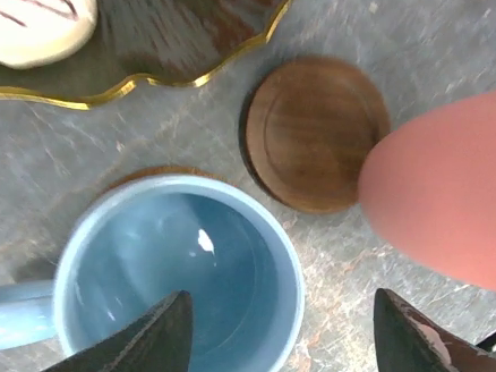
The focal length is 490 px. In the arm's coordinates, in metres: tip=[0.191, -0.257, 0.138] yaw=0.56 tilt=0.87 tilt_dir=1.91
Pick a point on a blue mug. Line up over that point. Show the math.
Blue mug: pixel (179, 273)
Going straight down, the gripper lands at: (229, 267)
Offset right in the image ≈ -0.025 m
Offset up in the image ≈ -0.003 m
Image right, in the arm's axes = (cos(yaw), sin(yaw)) = (cos(0.56), sin(0.56)) = (0.847, 0.531)
Image up, in the arm's axes = (-sin(yaw), cos(yaw)) = (-0.531, 0.847)
Move = offset right × image right + offset up × image up = -0.025 × (0.847, 0.531) + (-0.003) × (-0.531, 0.847) = (-0.020, -0.016) m
Goal = tip + move = (0.191, -0.257) + (-0.020, -0.016) = (0.171, -0.273) m
Distance to move = √((-0.020)² + (-0.016)²) = 0.026 m
Lined up already (within 0.02 m)? 0.026 ≥ 0.02, so no
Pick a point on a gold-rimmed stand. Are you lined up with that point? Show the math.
Gold-rimmed stand: pixel (173, 30)
Going straight down, the gripper lands at: (229, 267)
Offset right in the image ≈ -0.026 m
Offset up in the image ≈ 0.118 m
Image right, in the arm's axes = (cos(yaw), sin(yaw)) = (cos(0.56), sin(0.56)) = (0.847, 0.531)
Image up, in the arm's axes = (-sin(yaw), cos(yaw)) = (-0.531, 0.847)
Move = offset right × image right + offset up × image up = -0.026 × (0.847, 0.531) + 0.118 × (-0.531, 0.847) = (-0.085, 0.086) m
Goal = tip + move = (0.191, -0.257) + (-0.085, 0.086) = (0.106, -0.171) m
Distance to move = √((-0.085)² + 0.086²) = 0.121 m
Lined up (within 0.02 m)? 0.121 ≥ 0.02, so no
